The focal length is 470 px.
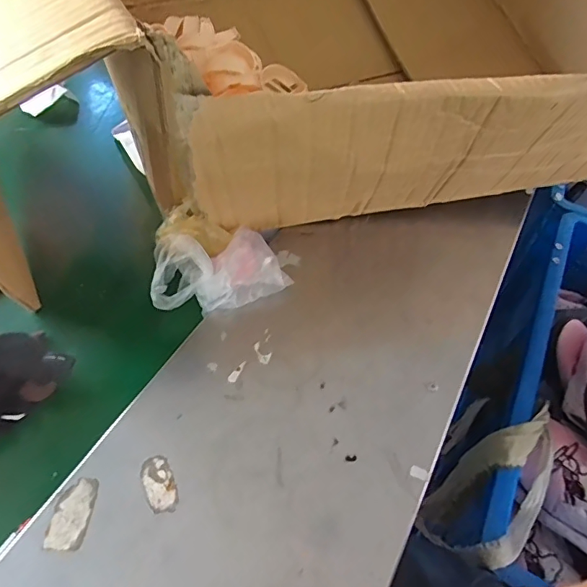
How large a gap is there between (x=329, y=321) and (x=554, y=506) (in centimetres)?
42.6

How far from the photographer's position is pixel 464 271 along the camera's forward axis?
0.515 metres

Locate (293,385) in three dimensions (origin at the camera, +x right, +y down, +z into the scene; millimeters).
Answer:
(0, 81, 415)

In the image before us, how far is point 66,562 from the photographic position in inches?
12.68

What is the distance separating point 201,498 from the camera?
0.352 m

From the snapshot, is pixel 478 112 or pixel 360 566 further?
pixel 478 112

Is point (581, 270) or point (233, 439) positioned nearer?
point (233, 439)

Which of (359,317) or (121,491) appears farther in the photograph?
(359,317)

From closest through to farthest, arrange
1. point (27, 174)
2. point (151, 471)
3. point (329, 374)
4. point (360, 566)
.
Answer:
1. point (360, 566)
2. point (151, 471)
3. point (329, 374)
4. point (27, 174)

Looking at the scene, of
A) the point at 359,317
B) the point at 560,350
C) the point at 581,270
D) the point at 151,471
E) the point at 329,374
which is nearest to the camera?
the point at 151,471

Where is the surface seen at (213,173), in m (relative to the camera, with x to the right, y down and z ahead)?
(-0.067, -0.101, 0.396)

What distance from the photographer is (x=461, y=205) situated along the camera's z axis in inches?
22.08

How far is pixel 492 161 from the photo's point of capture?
46.0 centimetres

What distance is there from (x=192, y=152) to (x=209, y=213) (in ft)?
0.317

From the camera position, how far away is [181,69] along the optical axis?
338mm

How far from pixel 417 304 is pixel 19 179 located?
52.3cm

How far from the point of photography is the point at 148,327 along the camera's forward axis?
493 mm

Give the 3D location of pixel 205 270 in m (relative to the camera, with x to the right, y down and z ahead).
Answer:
(-0.086, -0.022, 0.465)

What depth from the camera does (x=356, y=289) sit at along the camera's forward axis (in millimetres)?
496

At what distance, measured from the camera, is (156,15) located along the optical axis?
2.107ft

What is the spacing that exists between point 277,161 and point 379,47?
38.8 cm

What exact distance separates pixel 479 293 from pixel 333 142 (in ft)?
0.772

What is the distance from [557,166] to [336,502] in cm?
41.4
